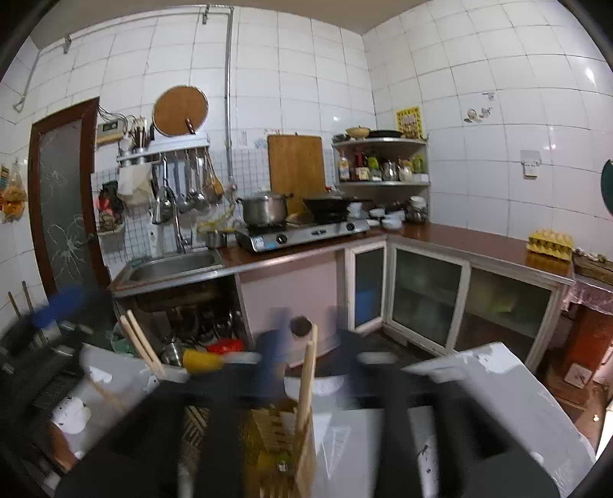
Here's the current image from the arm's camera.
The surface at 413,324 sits 1342 millimetres from the camera.
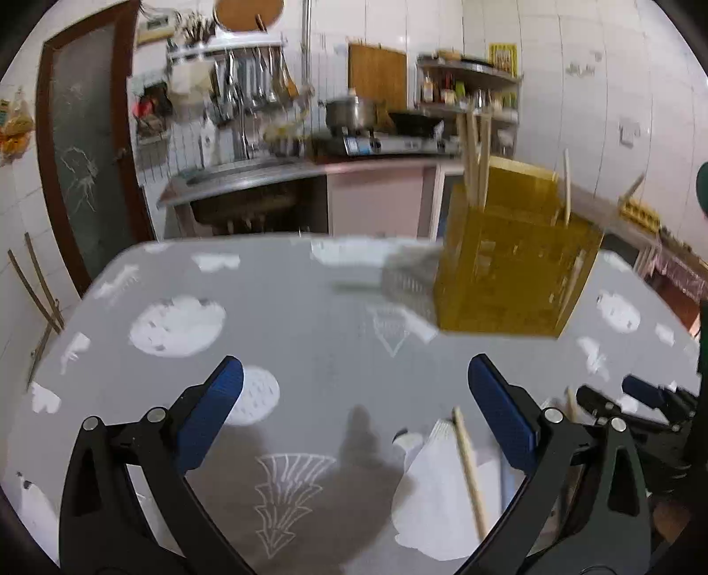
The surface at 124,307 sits 258 millimetres from the camera.
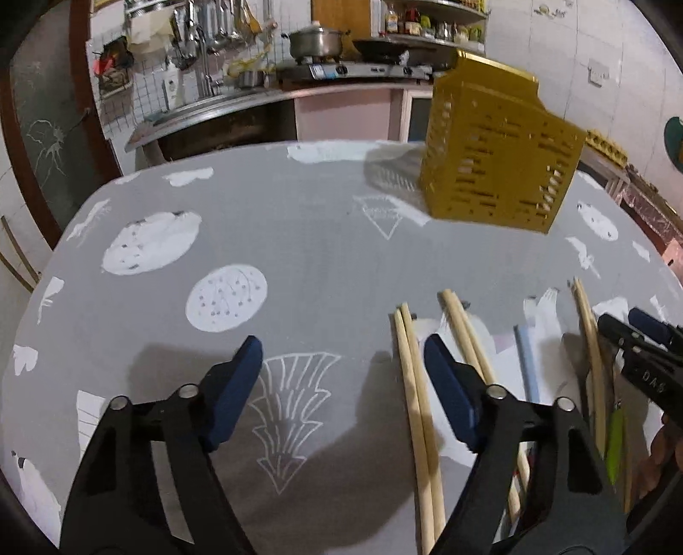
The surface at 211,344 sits 145 millimetres from the camera.
